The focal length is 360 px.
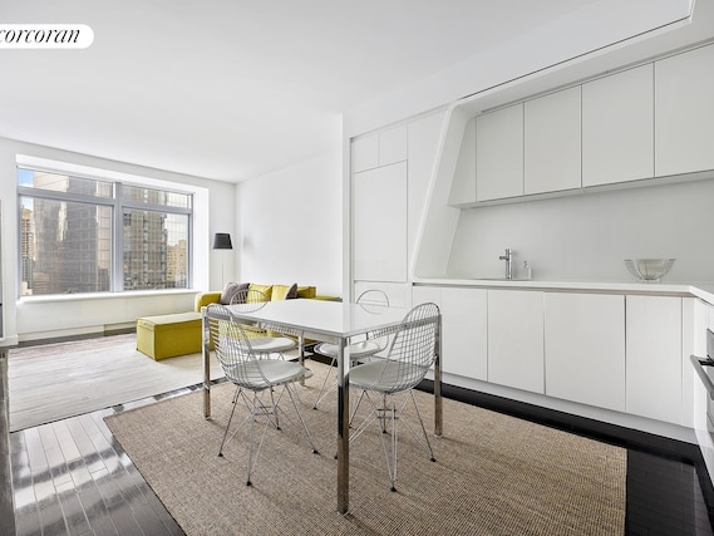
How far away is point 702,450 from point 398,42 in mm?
3324

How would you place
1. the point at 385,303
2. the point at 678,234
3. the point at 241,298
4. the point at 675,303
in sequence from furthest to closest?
1. the point at 241,298
2. the point at 385,303
3. the point at 678,234
4. the point at 675,303

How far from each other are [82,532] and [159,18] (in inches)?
118

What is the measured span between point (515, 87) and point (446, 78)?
2.16 feet

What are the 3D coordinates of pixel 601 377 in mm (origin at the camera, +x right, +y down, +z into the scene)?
(1639, 730, 2405)

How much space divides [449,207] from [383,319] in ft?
5.92

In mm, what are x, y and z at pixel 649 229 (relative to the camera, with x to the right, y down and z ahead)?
(2172, -290, 2665)

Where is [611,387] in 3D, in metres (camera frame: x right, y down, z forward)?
(1.68, 0.79, 2.37)

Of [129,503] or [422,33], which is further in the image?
[422,33]

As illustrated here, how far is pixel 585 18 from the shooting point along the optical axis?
2.42 m

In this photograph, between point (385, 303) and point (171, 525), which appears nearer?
point (171, 525)

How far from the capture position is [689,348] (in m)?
2.12

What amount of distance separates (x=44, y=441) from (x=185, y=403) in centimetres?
84

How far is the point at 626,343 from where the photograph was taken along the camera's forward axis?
2.31 metres

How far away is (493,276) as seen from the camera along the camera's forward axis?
3.44 meters

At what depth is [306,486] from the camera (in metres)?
1.80

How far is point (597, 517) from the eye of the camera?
5.13ft

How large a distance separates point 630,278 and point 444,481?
2.13 meters

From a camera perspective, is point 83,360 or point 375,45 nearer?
point 375,45

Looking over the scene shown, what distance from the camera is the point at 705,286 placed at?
2.05 meters

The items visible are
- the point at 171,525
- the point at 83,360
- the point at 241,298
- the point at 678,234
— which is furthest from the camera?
the point at 241,298

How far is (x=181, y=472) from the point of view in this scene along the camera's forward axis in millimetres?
1929

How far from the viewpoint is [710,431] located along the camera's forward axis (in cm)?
171
